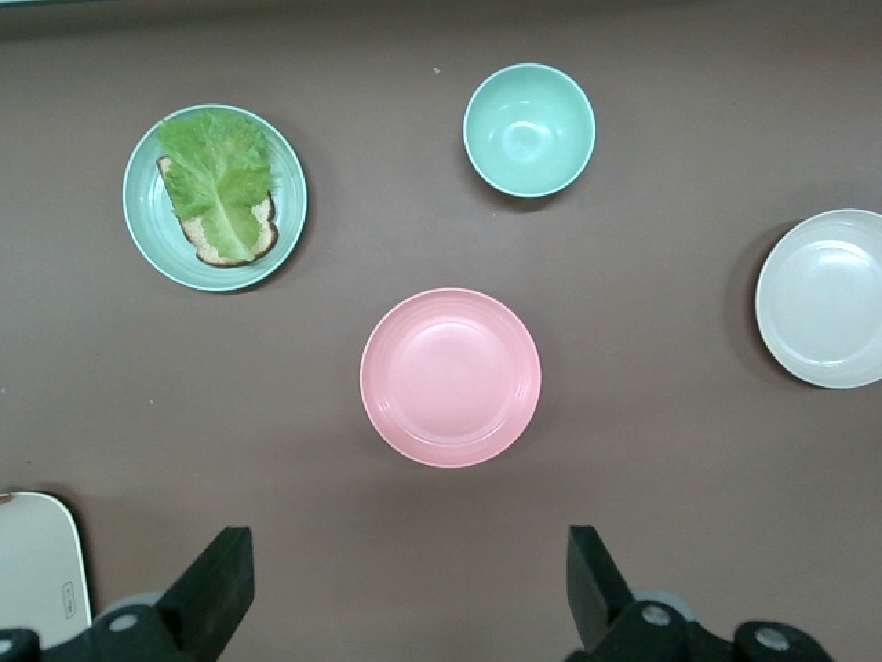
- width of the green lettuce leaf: 11.1 cm
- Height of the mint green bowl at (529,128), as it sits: 3.5 cm
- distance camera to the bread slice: 57.6 cm
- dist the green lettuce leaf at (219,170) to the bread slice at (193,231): 7.1 cm
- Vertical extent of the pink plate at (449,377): 1.9 cm
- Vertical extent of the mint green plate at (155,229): 1.8 cm
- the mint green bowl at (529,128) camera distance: 58.2 cm
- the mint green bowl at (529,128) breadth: 13.6 cm
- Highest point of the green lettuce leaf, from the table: 4.3 cm
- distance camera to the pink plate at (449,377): 59.9 cm
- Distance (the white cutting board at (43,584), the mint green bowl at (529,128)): 75.4 cm
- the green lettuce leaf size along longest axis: 16.0 cm
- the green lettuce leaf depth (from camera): 56.5 cm
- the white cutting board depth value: 60.9 cm
